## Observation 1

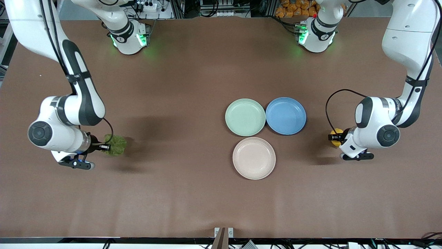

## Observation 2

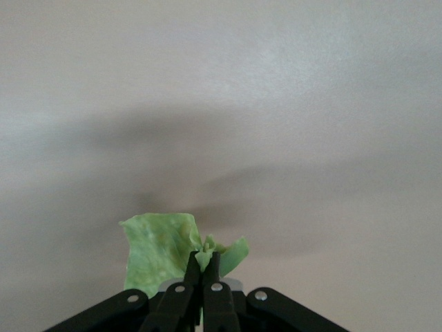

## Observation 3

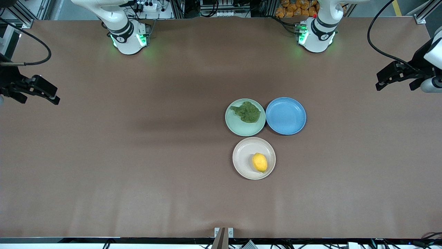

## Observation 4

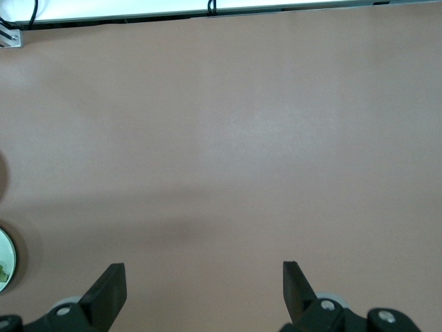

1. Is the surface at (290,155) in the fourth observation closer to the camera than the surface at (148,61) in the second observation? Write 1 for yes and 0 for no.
0
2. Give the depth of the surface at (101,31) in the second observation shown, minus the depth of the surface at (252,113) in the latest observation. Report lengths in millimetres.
-409
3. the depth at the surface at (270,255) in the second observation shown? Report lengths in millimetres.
284
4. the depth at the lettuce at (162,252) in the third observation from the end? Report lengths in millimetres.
172
